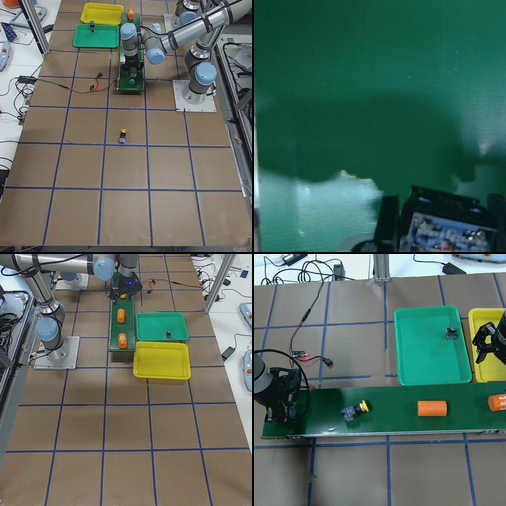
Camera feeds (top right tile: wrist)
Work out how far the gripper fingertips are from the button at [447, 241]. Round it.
Looks like 2 cm.
